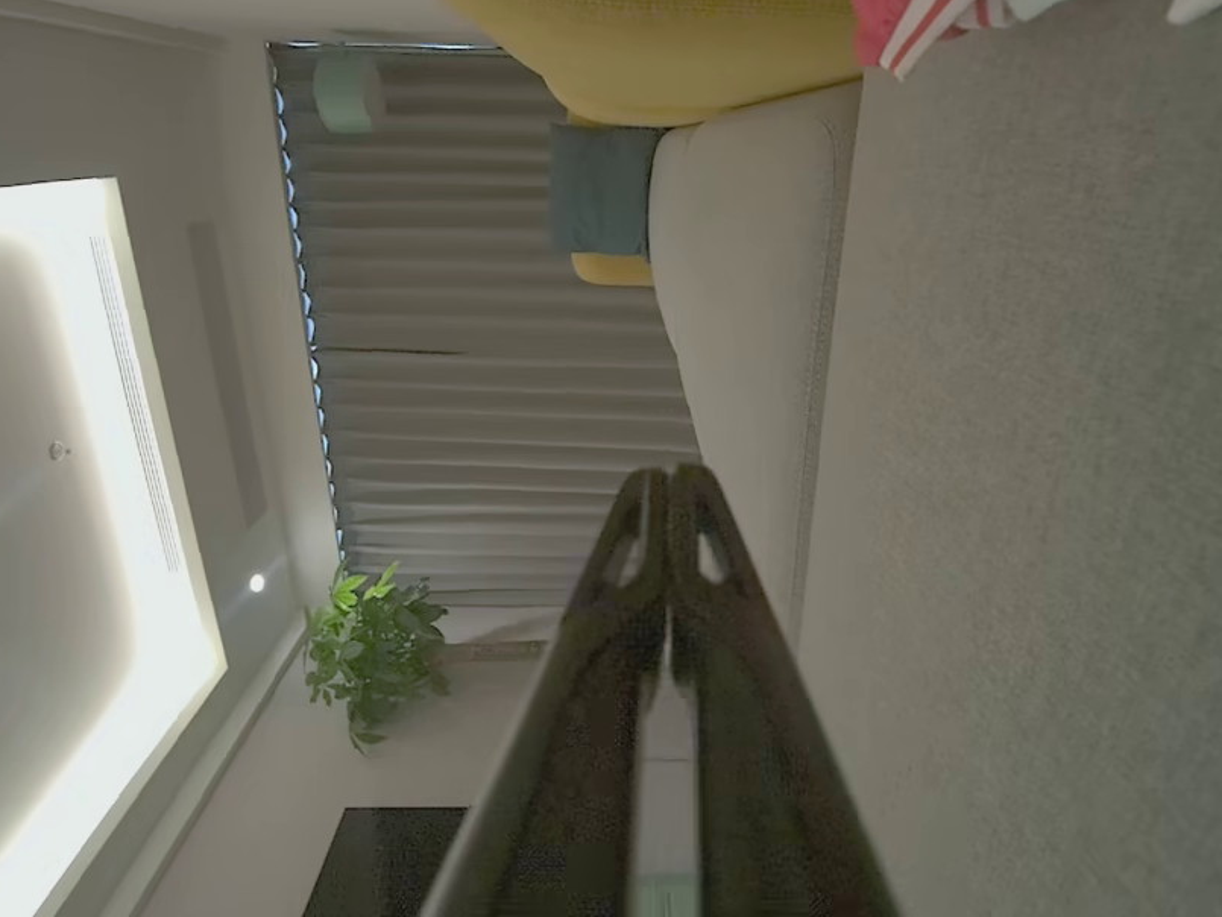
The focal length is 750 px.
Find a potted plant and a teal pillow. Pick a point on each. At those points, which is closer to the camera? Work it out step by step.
Potted plant: pixel (377, 645), depth ≈ 353.0 cm
Teal pillow: pixel (606, 220), depth ≈ 272.6 cm
Depths: 272.6 < 353.0
Answer: teal pillow
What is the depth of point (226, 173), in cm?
348.0
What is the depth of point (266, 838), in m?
2.976
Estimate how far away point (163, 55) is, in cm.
298.4
